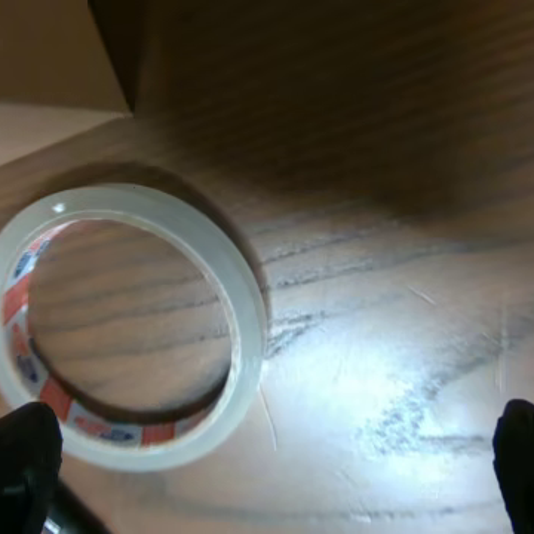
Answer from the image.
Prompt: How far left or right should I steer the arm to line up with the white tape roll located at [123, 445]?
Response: 5.2 centimeters to the left.

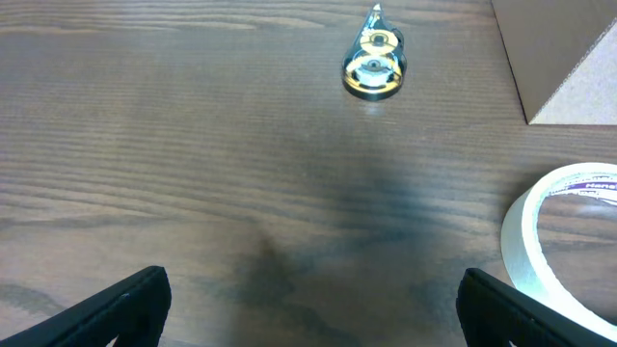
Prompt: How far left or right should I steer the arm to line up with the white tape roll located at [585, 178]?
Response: 14.8 centimeters to the right.

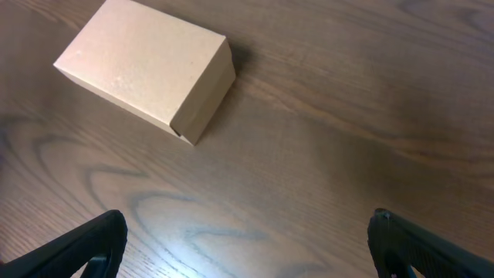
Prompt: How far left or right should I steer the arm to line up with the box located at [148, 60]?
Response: 12.3 centimeters to the left.

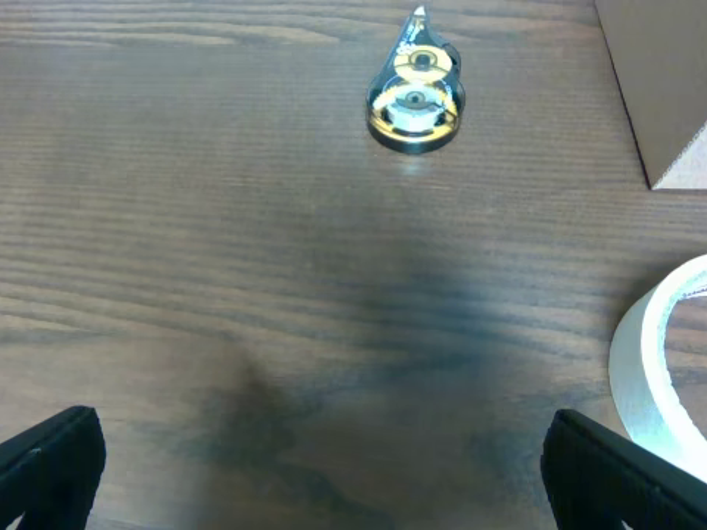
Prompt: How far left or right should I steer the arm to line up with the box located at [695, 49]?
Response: 13.7 centimeters to the right.

